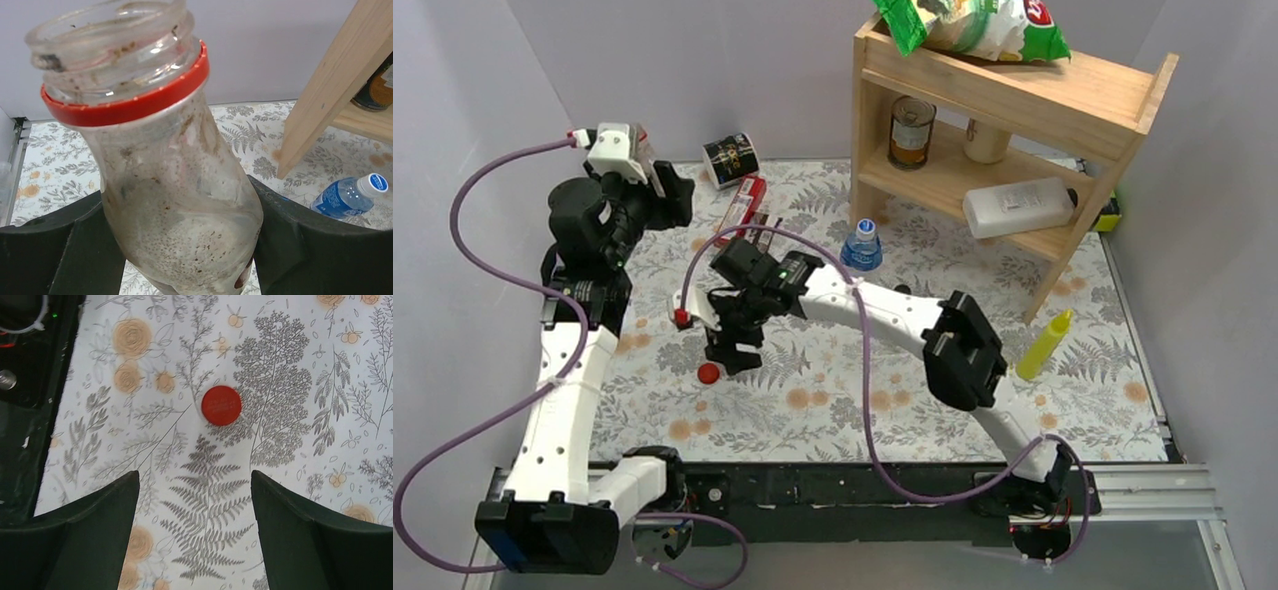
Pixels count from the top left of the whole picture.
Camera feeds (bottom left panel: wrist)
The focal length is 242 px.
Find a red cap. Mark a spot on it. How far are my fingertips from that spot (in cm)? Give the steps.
Where the fingertips would meet: pixel (194, 476), depth ≈ 14.9 cm
Red cap: pixel (221, 405), depth ≈ 23.5 cm
Forward = object depth - fingertip depth = 23.5 - 14.9 = 8.6 cm
Right of the fingertips ≈ 2.5 cm
Down from the fingertips ≈ -5.7 cm
Distance = √(forward² + right² + down²) = √(8.6² + 2.5² + (-5.7)²) = 10.6 cm
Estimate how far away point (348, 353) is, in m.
0.241
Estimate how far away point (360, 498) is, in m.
0.252
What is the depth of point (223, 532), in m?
0.258
